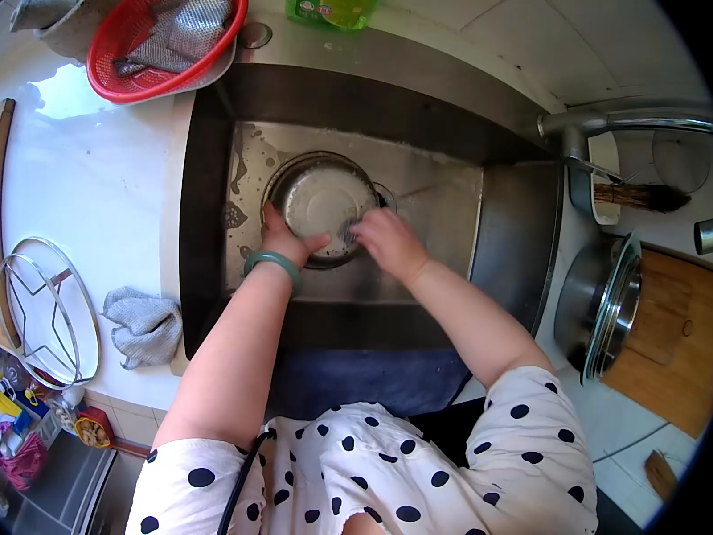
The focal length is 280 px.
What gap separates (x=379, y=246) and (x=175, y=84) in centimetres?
30.0

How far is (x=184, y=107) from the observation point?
195 mm

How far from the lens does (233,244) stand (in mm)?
445

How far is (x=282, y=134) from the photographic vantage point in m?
0.421

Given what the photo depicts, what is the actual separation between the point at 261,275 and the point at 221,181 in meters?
0.217

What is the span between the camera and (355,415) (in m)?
0.282

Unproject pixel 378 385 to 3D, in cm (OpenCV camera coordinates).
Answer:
(3.1, 15.1, 32.9)

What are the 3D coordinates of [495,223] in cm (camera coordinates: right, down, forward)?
(30.2, -9.0, 53.3)

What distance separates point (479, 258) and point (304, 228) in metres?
0.395

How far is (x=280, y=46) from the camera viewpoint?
233mm

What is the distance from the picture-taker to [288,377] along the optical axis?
0.952 feet

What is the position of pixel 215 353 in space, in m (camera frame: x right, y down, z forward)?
(-0.116, 0.074, 0.200)

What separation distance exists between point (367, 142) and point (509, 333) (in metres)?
0.389

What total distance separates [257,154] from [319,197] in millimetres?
154

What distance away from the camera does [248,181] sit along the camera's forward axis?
429mm

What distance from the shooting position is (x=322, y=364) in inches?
11.97

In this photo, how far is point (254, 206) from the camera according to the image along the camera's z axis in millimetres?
441
